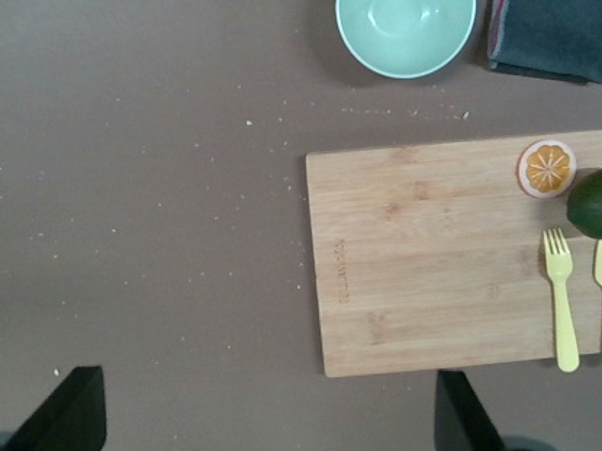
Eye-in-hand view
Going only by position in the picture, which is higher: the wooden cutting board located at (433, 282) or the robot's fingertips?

In the picture, the wooden cutting board located at (433, 282) appears higher than the robot's fingertips.

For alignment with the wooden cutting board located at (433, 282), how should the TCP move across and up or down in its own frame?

You'd move 0.137 m right and 0.091 m down.

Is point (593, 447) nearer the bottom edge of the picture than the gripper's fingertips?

Yes.

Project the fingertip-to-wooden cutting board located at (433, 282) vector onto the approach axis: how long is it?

About 0.396 m, forward only.

